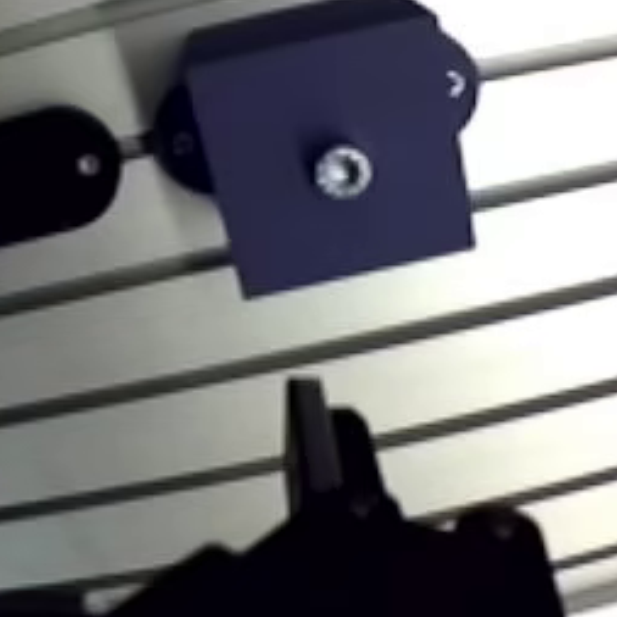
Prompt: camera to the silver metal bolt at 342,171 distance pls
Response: Around 26.7 centimetres

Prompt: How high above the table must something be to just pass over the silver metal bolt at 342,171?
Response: Around 7.9 centimetres

